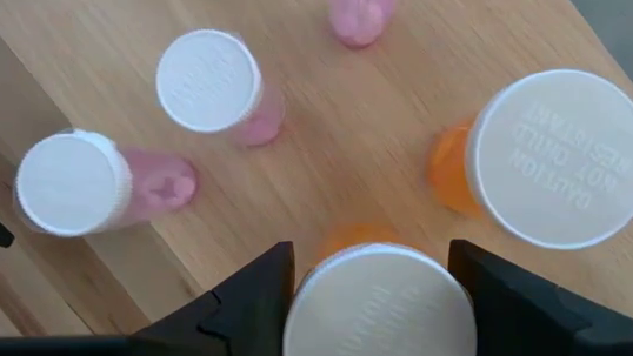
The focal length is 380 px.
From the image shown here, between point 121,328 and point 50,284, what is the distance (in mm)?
66

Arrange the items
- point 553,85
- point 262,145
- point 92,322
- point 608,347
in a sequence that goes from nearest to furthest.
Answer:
point 608,347 < point 553,85 < point 262,145 < point 92,322

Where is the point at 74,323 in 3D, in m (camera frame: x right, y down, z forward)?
(-0.193, 0.117, 0.313)

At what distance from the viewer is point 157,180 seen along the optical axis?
0.423 ft

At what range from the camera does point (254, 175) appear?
160 millimetres

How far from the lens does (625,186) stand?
0.088 metres

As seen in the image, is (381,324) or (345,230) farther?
(345,230)

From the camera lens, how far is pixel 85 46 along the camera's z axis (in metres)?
0.164

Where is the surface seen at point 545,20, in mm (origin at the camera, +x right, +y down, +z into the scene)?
(95, -65, 153)

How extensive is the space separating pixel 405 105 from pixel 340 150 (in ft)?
0.108

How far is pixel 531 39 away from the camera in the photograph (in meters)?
0.154

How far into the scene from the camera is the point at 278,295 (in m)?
0.085

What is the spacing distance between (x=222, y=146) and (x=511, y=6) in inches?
5.21

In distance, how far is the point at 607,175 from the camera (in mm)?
89

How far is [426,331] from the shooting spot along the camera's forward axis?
7.6 centimetres

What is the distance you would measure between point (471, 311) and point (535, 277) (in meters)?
0.017

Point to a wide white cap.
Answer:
[379, 322]

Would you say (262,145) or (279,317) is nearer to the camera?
(279,317)
